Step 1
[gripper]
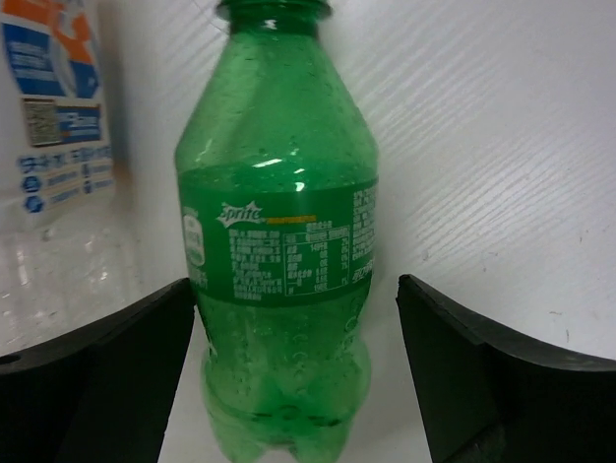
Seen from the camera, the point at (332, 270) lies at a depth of 10.9 cm.
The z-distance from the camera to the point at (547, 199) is 15.1 cm.
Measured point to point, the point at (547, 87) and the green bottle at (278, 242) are 11.5 cm apart.
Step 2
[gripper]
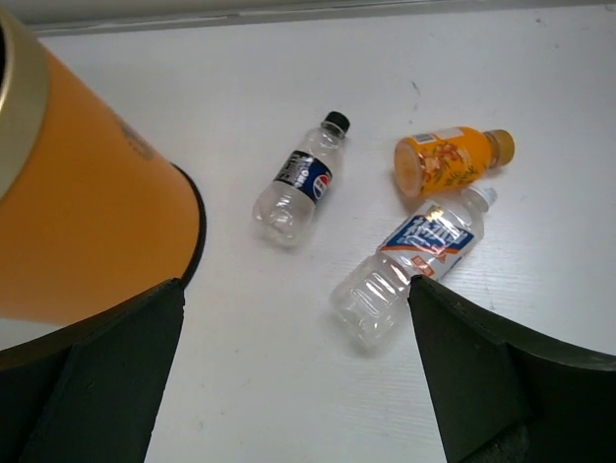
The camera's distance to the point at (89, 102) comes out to 30.1 cm.
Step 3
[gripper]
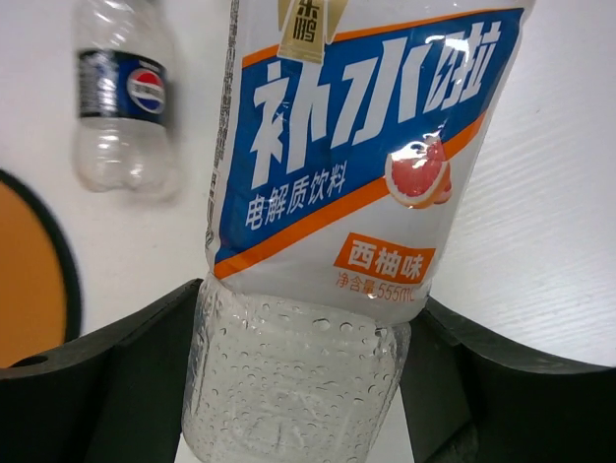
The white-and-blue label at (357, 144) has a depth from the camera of 8.6 cm.
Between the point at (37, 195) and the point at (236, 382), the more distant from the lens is the point at (37, 195).
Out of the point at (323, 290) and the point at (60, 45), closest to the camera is the point at (323, 290).
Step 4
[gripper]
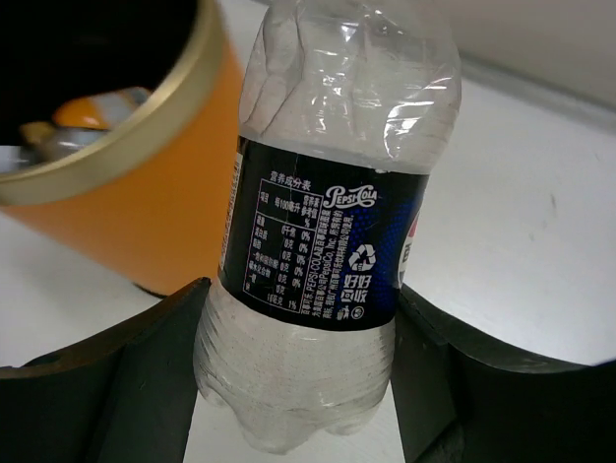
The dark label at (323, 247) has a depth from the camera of 9.2 cm.
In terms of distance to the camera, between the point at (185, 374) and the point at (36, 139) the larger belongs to the point at (36, 139).
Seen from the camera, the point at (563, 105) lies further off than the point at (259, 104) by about 38.6 cm.
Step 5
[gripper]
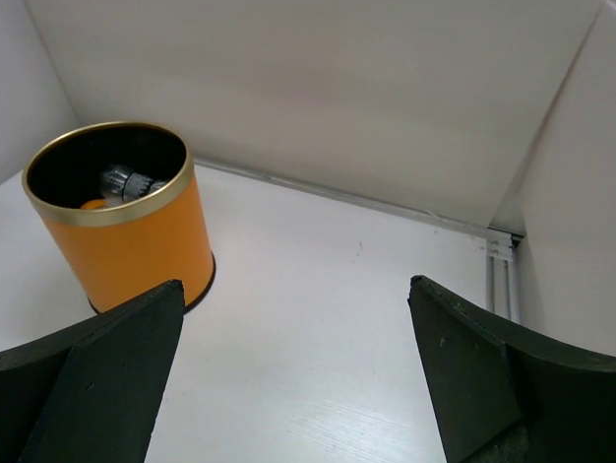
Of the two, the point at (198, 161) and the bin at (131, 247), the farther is the point at (198, 161).
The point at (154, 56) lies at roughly 88.5 cm from the camera.
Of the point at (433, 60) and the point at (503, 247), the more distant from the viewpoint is the point at (503, 247).
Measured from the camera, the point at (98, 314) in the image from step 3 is 32.3 cm away.
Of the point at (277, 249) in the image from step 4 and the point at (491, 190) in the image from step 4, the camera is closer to the point at (277, 249) in the image from step 4.
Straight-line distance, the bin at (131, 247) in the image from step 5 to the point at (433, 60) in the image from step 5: 60.0 cm.
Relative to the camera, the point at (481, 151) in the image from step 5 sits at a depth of 78.3 cm.
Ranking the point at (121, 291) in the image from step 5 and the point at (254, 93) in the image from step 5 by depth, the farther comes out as the point at (254, 93) in the image from step 5.
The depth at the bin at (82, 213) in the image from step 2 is 29.1 cm.
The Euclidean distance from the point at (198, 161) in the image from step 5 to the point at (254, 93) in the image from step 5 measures 24.2 cm.
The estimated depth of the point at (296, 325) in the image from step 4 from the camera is 9.6 cm.
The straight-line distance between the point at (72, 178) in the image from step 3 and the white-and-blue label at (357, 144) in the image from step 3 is 30.7 cm.
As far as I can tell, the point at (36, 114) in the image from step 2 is 24.3 cm from the camera.
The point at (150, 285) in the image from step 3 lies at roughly 30.9 cm from the camera.
